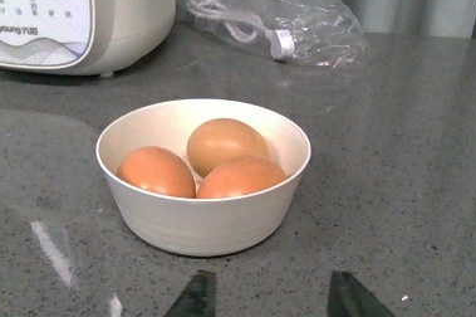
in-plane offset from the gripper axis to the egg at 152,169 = 46mm to the left; 63mm down
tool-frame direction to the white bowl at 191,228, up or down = down
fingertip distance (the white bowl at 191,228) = 148mm
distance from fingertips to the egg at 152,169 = 175mm
